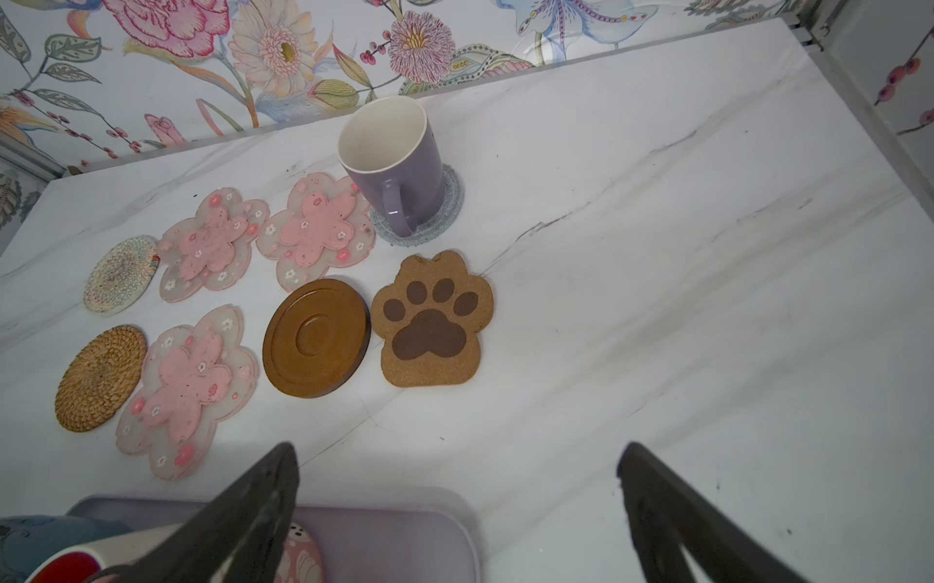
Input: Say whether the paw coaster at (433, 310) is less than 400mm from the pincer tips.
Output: yes
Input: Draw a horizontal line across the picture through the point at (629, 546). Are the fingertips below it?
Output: No.
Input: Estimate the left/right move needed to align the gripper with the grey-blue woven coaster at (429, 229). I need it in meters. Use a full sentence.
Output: Laterally, the grey-blue woven coaster at (429, 229) lies away from the gripper tips by 0.02m left.
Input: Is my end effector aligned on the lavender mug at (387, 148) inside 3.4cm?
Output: no
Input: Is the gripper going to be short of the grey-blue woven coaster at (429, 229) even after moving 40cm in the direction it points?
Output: no
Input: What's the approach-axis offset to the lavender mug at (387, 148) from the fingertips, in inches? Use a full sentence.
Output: The remaining forward travel before the fingers are even with the lavender mug at (387, 148) is 11in.
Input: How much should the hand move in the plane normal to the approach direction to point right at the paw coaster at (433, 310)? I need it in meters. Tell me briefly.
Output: Go 0.02m left and 0.08m down.
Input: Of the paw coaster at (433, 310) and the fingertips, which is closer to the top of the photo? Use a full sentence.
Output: The paw coaster at (433, 310) is nearer the top of the photo than the fingertips.
